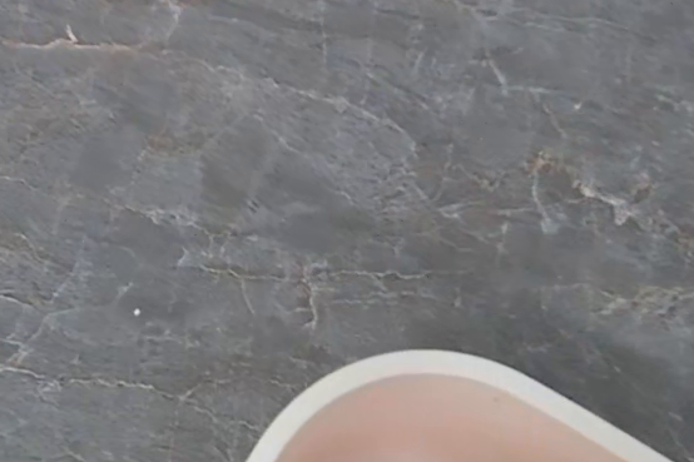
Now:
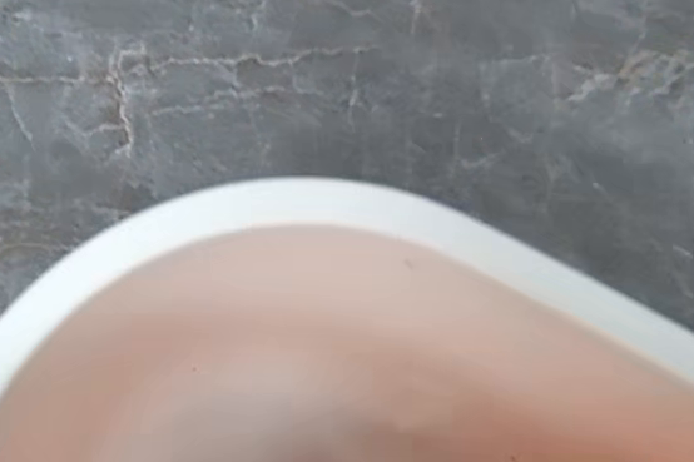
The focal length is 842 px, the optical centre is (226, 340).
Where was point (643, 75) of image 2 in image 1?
[650, 301]
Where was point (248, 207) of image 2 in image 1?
[412, 362]
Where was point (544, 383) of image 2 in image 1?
out of view
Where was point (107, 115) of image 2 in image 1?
[301, 302]
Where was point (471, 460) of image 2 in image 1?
out of view
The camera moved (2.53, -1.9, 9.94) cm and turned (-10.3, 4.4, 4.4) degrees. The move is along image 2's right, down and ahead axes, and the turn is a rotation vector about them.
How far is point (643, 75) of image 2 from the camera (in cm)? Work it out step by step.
In image 1: (650, 301)
Lens distortion: small, but non-square pixels can throw off triangulation
Depth ≈ 18.0 cm
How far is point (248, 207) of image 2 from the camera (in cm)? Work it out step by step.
In image 1: (412, 362)
Lens distortion: small, but non-square pixels can throw off triangulation
Depth ≈ 10.6 cm
